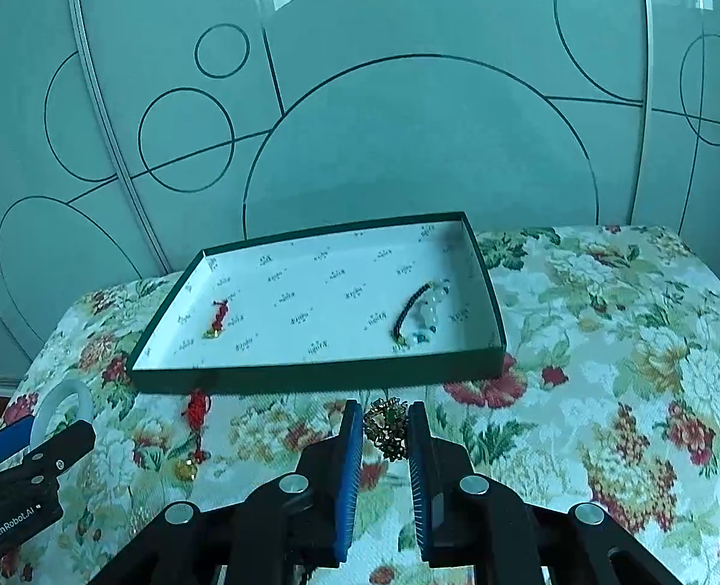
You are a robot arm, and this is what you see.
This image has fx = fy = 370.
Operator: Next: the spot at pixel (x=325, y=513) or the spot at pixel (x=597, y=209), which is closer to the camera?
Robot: spot at pixel (x=325, y=513)
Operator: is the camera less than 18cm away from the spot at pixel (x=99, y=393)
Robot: No
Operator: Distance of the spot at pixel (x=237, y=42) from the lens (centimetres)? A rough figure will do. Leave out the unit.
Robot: 35
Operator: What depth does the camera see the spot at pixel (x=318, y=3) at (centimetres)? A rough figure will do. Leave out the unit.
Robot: 32
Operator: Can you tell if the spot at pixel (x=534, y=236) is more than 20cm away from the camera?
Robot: Yes
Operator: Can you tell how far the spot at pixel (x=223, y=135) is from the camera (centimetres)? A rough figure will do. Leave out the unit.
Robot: 43
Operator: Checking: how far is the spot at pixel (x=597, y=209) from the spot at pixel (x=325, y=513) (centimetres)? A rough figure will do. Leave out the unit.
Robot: 53
